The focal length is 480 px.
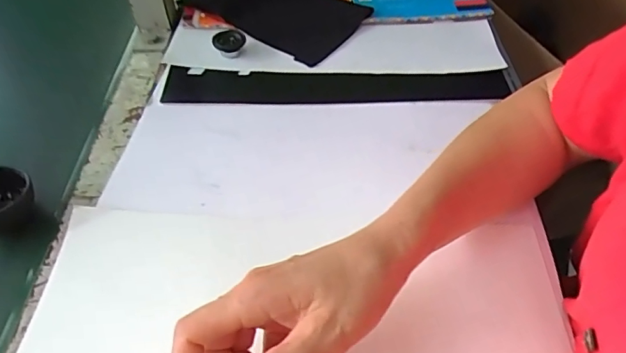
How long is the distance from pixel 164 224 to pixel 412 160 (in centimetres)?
24.5

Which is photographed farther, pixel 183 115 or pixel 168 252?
pixel 183 115

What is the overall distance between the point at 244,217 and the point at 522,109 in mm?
245

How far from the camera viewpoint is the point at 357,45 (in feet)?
1.758

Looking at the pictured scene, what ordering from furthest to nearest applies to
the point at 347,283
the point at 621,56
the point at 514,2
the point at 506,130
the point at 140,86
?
the point at 514,2
the point at 140,86
the point at 506,130
the point at 621,56
the point at 347,283

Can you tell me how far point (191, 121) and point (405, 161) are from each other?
215 millimetres

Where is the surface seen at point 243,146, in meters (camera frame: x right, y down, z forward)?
(-0.066, -0.028, 0.452)

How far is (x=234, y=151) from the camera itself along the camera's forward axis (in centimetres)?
44.7

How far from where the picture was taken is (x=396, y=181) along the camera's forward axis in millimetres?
486

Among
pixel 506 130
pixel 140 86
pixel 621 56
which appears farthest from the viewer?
pixel 140 86

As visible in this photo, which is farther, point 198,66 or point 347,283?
point 198,66

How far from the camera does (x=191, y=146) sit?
0.442 metres

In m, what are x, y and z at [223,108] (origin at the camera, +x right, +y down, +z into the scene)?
(-0.089, -0.067, 0.472)

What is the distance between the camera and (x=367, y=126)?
18.84 inches

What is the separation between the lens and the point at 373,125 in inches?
18.81

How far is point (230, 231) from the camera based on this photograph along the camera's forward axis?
0.402 meters

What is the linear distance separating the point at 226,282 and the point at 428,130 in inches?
9.64

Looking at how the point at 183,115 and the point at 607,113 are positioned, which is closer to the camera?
the point at 607,113

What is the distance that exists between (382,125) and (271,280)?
0.269m

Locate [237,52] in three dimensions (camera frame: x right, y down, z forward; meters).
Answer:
(-0.084, -0.137, 0.527)

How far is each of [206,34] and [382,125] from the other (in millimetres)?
247

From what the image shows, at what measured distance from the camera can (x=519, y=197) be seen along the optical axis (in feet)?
1.214

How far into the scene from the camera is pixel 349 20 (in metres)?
0.589
